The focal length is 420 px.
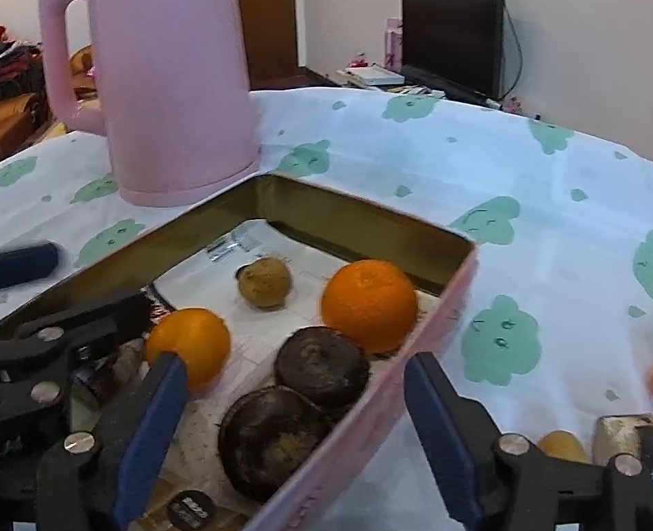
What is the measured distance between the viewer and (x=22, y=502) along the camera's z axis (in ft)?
0.180

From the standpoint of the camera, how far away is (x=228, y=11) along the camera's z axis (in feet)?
0.932

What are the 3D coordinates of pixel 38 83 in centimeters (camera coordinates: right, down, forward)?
(-252.8, -160.6, 283.5)

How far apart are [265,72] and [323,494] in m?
4.432

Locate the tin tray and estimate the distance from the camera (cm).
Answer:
(453,250), 21.1 cm

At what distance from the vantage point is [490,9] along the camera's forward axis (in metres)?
1.354

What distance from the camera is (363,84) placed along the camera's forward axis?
6.842ft

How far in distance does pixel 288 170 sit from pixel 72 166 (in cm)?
23.6

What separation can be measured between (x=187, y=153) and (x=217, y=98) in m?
0.051

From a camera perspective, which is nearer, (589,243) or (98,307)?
(98,307)

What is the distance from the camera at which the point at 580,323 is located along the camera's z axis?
21.7 cm

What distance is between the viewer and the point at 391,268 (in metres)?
0.201

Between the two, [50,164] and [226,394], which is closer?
[226,394]

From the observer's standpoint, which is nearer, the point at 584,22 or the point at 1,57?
the point at 584,22

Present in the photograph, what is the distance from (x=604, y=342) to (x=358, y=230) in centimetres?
16.4

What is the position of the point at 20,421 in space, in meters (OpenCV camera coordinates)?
(-0.067, 0.036, 0.070)

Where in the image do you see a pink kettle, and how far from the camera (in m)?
(169,66), 0.274 m

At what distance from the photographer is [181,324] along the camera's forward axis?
0.579 feet

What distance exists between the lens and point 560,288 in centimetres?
24.3

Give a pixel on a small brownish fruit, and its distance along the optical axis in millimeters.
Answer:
[264,283], 218 millimeters

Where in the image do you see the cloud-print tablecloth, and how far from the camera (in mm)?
(596, 216), 282 mm
